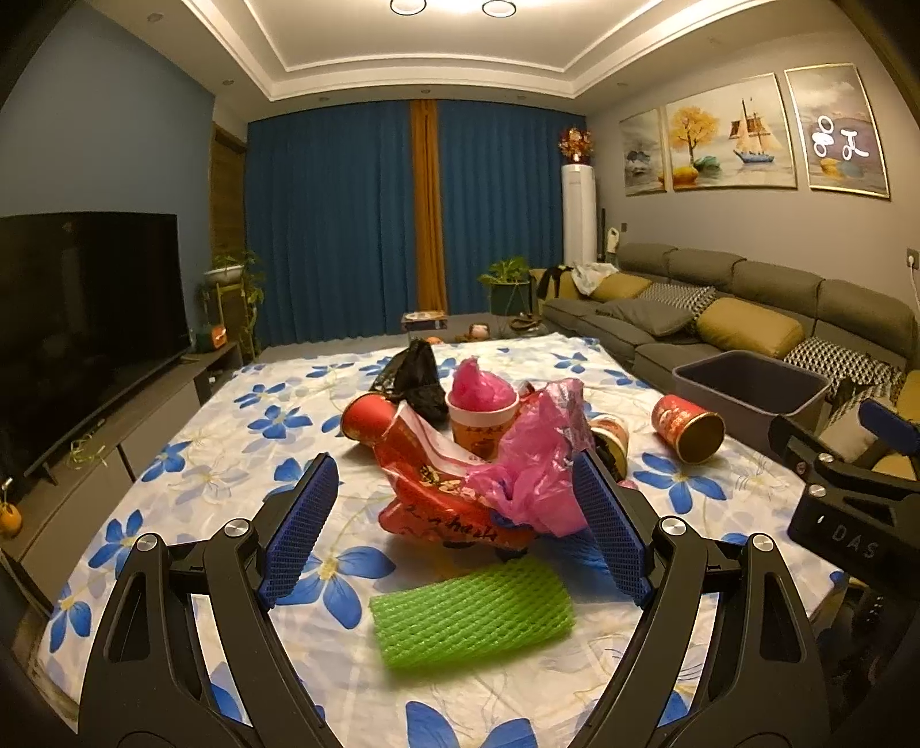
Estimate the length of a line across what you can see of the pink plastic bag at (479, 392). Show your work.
Actual size ≈ 5.3 cm
Opposite edges: (455, 373), (500, 409)
Apparent size = √((500 − 455)² + (409 − 373)²) = 58 px
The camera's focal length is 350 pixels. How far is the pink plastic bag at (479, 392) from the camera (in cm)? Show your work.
Distance = focal length × actual size ÷ apparent size = 350 × 5.3 ÷ 58 = 32.0 cm
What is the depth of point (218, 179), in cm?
222.6
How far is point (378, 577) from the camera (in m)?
0.228
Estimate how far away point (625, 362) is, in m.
1.760
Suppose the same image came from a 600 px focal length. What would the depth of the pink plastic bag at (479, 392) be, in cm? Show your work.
Distance = focal length × actual size ÷ apparent size = 600 × 5.3 ÷ 58 = 54.8 cm
